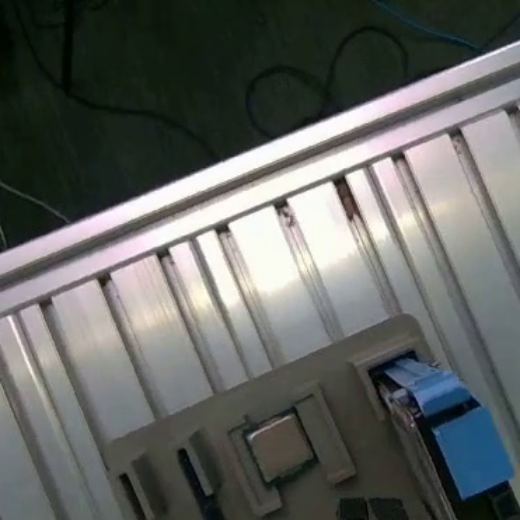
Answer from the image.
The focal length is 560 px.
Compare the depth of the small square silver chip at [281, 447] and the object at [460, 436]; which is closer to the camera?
the object at [460, 436]
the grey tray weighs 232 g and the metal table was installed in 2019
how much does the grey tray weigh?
the grey tray weighs 232 g.
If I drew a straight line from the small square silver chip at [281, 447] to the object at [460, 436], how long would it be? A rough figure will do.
~16 cm
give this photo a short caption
grey parts tray on a grooved metal table
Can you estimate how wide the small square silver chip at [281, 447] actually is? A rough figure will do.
~3 cm
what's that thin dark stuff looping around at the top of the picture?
a cable on the floor
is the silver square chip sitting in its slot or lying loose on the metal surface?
sitting in its slot
